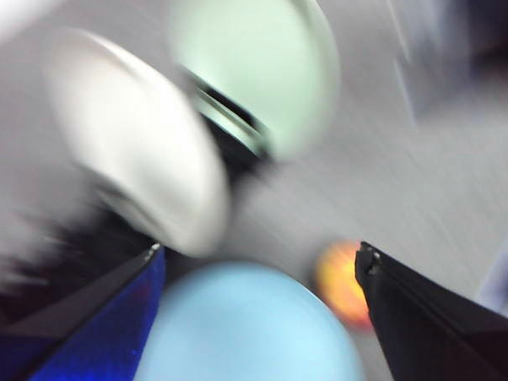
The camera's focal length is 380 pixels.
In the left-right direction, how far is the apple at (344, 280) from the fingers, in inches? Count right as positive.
3.0
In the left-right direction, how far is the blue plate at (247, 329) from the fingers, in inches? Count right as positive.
-0.5
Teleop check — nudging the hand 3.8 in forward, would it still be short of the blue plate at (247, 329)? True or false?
True.
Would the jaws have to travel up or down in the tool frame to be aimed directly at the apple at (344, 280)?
down
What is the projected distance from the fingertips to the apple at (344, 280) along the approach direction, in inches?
7.1
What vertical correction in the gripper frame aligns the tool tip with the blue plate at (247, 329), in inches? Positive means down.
7.9
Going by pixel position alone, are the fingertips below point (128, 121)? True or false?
True.
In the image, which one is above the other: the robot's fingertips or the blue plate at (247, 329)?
The robot's fingertips.
